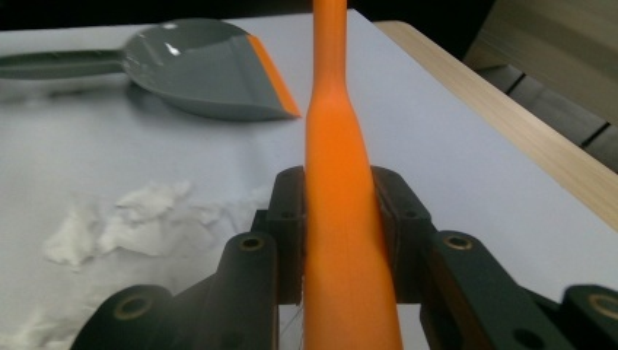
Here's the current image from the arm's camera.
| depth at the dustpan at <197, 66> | 35.4cm |
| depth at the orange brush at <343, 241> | 8.1cm |
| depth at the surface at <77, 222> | 21.1cm |
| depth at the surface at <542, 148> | 33.1cm |
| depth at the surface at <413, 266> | 7.7cm |
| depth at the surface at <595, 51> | 107.5cm |
